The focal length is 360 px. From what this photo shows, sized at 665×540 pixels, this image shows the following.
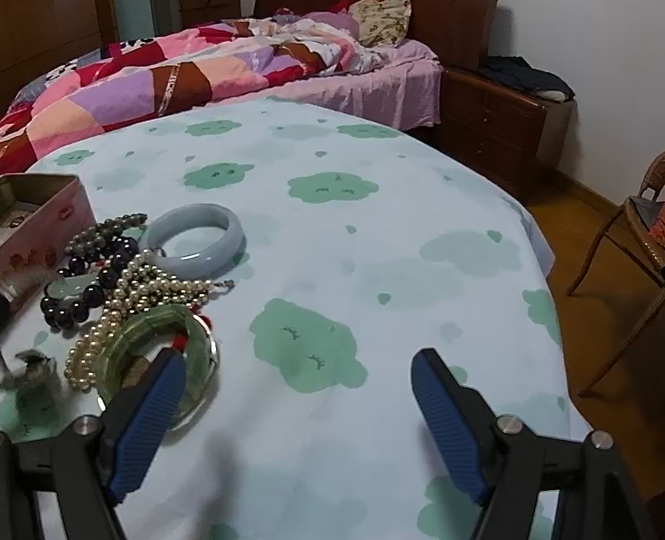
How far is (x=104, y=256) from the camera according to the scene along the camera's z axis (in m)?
0.216

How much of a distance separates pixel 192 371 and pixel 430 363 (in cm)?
10.0

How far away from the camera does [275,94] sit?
1023mm

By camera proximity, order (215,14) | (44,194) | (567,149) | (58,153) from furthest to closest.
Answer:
(215,14), (567,149), (58,153), (44,194)

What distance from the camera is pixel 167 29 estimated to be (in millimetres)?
2644

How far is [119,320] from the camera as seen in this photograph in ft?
0.563

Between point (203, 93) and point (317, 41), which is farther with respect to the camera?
point (317, 41)

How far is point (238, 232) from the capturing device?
226 millimetres

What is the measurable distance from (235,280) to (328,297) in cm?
5.8

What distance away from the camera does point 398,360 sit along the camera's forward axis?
0.163m

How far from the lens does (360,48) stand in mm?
1214

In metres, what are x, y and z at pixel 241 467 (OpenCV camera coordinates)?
(-0.035, 0.080, 0.124)

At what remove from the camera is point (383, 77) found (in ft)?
4.053

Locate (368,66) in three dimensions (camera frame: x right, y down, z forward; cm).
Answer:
(15.8, -79.3, 123.1)

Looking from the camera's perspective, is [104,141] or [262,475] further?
[104,141]

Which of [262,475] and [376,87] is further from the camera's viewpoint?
[376,87]

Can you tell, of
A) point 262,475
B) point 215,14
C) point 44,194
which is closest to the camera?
point 262,475

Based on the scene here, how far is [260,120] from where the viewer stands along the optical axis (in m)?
0.389

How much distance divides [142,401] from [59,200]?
0.223m

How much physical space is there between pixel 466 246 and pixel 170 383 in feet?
0.624

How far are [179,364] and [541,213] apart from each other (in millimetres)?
1591

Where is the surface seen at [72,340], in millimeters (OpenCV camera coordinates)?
(-153, 44, 167)

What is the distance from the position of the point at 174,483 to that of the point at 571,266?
1.385m
